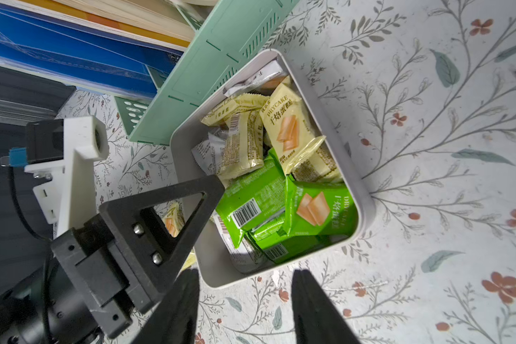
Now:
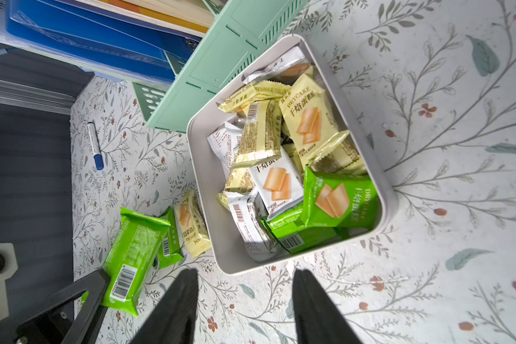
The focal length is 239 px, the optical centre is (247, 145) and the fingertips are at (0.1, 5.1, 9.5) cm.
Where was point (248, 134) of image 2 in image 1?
[231, 145]
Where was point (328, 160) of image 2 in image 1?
[308, 169]
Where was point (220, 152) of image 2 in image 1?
[204, 164]
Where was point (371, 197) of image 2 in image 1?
[350, 204]
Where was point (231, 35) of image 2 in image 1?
[212, 49]
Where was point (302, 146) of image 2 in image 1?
[282, 153]
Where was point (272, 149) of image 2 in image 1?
[254, 158]
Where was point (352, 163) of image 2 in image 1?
[330, 172]
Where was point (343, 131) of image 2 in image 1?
[319, 137]
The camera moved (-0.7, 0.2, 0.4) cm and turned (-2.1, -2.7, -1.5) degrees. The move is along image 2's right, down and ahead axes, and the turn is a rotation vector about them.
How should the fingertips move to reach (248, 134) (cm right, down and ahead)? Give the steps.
In image 1: (231, 145)
Lens distortion: small
With the camera's turn undone = (231, 145) rotated by (2.1, 2.7, 1.5) degrees = (242, 136)
Parallax in x = 242 - 248 = -6 px, too small to triangulate
Depth ~ 25.0 cm
Right of the camera = (x - centre x) * depth / focal length = (248 - 247) * 25.0 / 239 = 0.1 cm
Down from the camera = (y - centre y) * depth / focal length = (134 - 145) * 25.0 / 239 = -1.2 cm
Offset = (right, down, depth) - fingertips = (0.1, -1.2, 25.0) - (0.1, 5.1, 9.5) = (0.0, -6.3, 15.5) cm
Between the fingers? no
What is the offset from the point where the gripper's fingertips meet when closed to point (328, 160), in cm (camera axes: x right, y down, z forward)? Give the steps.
In image 1: (308, 169)
Lens distortion: small
With the camera's turn undone = (308, 169) rotated by (2.1, 2.7, 1.5) degrees = (319, 162)
Parallax in x = 319 - 328 = -9 px, too small to triangulate
Depth ~ 21.9 cm
Right of the camera = (x - centre x) * depth / focal length = (328 - 247) * 21.9 / 239 = 7.4 cm
Down from the camera = (y - centre y) * depth / focal length = (160 - 145) * 21.9 / 239 = 1.4 cm
Offset = (right, down, depth) - fingertips = (7.4, 1.4, 21.9) - (0.1, 5.1, 9.5) = (7.3, -3.7, 12.4) cm
Between the fingers? no
